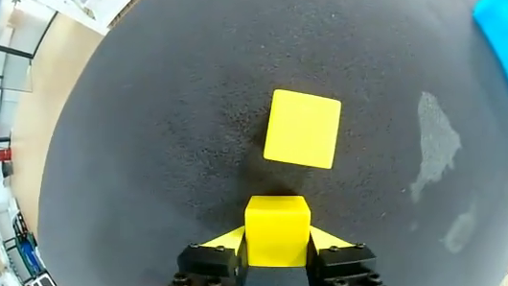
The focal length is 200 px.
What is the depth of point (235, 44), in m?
0.110
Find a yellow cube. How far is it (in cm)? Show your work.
Pixel: (277, 230)
Opposite edges: (244, 231), (310, 231)
Span in pixels = 310 - 244 = 66 px
True span ≈ 3.0 cm
Depth = focal length · true span / span in pixels = 200 · 3.0 / 66 = 9.1 cm
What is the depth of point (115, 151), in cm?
11.4
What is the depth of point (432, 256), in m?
0.120
